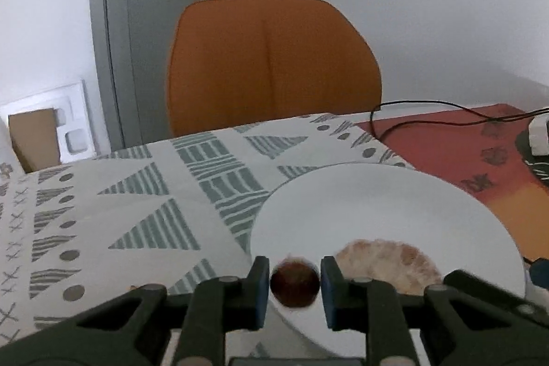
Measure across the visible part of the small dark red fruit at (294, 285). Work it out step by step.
True span ≈ 2.0 cm
Endpoints: (294, 259), (294, 308)
Apparent span = 308 - 259 = 49 px
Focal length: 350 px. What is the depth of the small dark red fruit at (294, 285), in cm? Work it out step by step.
Depth = focal length * true span / apparent span = 350 * 2.0 / 49 = 14.3 cm
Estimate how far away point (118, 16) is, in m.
1.224
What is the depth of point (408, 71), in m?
0.999
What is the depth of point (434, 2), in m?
0.822
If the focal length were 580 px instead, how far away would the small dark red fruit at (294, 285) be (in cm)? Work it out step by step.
Depth = focal length * true span / apparent span = 580 * 2.0 / 49 = 23.7 cm
